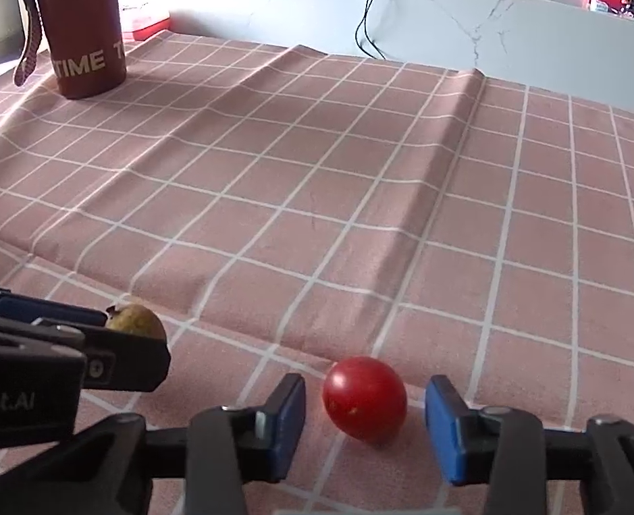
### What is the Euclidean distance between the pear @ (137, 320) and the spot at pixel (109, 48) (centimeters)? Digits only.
33.2

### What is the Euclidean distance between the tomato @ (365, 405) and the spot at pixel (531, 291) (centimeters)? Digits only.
10.4

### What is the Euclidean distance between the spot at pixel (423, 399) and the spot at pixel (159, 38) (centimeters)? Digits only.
49.0

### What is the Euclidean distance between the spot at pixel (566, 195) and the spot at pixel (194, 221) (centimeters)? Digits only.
20.9

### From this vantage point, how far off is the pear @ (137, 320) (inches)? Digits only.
6.4

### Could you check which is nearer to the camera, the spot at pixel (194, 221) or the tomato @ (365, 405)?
tomato @ (365, 405)

